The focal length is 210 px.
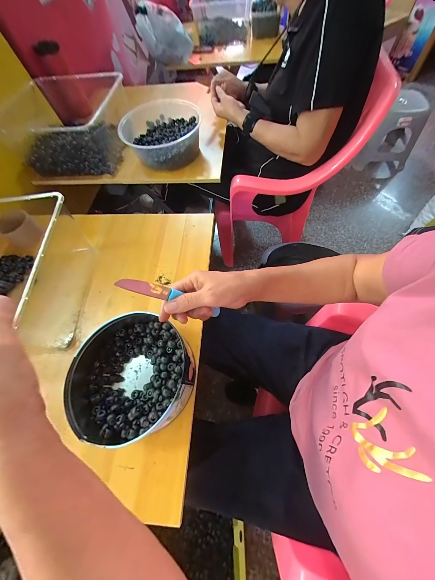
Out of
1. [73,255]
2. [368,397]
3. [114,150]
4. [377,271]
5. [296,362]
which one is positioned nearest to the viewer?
[368,397]

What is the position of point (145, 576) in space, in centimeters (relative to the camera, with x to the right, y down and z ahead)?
(-5.5, 22.3, 17.2)

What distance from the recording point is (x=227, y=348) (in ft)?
1.69

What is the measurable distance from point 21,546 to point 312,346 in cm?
49.3

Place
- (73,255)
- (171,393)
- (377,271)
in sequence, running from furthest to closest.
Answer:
(73,255)
(171,393)
(377,271)

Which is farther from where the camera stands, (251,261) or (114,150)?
(251,261)

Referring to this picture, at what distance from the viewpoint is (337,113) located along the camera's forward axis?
0.51 m

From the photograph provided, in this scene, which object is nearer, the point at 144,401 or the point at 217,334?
the point at 144,401

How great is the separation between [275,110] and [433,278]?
2.224 feet

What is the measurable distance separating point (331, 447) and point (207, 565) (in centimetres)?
71.8

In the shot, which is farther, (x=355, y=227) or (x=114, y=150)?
(x=355, y=227)

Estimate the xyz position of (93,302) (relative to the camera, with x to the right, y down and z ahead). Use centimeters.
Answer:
(-26.9, 2.7, 49.1)

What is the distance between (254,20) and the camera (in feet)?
4.12

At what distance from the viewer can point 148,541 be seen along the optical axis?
19.5cm

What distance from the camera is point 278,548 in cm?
35.3

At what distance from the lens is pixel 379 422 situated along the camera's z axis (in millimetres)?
193

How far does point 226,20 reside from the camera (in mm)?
1355

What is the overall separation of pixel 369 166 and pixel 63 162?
4.796 feet

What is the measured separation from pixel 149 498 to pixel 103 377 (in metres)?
0.20

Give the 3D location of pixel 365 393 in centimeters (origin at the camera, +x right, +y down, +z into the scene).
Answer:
(15.5, 10.8, 21.5)

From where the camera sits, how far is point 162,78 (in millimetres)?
1609

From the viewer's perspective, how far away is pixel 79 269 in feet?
1.76

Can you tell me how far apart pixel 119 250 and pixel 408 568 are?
1.969 ft
